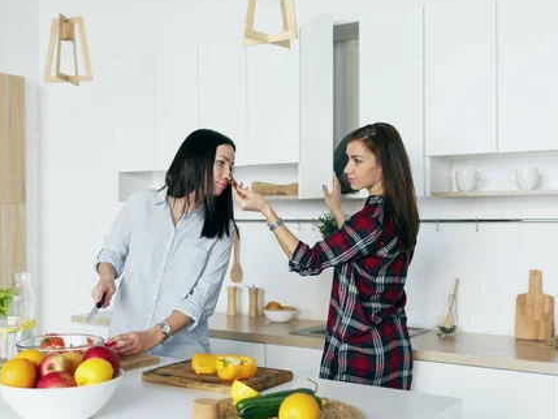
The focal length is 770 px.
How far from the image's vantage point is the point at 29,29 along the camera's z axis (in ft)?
16.3

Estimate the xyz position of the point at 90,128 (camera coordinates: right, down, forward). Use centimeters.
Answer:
(-117, -51, 473)

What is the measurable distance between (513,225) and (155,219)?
1589 millimetres

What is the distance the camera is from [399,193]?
2.59 m

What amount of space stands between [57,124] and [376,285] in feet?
9.70

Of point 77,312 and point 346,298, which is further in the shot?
point 77,312

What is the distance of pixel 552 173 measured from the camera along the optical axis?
326 cm

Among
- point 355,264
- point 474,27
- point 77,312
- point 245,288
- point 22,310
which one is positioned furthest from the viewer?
point 77,312

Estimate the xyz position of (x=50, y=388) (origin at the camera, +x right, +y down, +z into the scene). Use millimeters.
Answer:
(-455, 356, 1504)

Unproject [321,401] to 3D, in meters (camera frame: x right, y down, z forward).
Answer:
(0.09, 0.40, 1.60)

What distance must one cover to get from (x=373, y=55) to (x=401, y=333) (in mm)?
1285

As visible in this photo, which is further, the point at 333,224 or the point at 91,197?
the point at 91,197

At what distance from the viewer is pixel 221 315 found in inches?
159

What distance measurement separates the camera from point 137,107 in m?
4.24

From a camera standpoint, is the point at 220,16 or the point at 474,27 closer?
the point at 474,27

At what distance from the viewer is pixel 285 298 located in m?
3.97

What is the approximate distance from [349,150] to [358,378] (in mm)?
794

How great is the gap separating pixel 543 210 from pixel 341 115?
40.5 inches

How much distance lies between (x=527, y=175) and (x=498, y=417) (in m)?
0.98

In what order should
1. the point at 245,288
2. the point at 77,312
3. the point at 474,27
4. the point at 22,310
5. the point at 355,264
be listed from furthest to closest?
the point at 77,312 > the point at 245,288 > the point at 474,27 > the point at 355,264 > the point at 22,310

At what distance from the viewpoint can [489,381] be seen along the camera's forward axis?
2800 millimetres

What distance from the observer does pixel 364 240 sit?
2.52 meters

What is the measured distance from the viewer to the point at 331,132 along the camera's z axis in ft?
11.6
